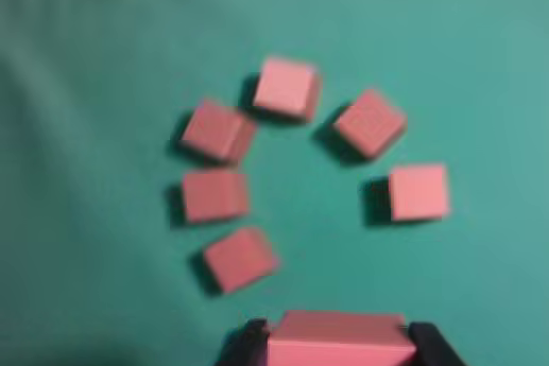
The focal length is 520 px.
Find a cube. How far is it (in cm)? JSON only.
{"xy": [372, 123], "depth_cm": 31.0}
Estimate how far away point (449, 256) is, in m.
0.32
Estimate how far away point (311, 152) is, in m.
0.34
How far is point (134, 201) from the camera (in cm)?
35.4
